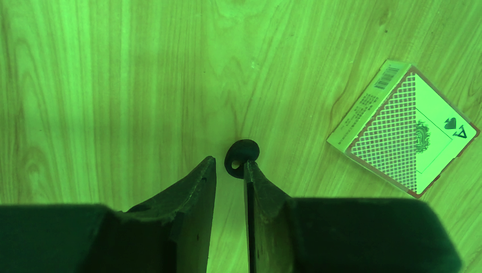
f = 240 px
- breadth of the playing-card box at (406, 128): 6.5 centimeters
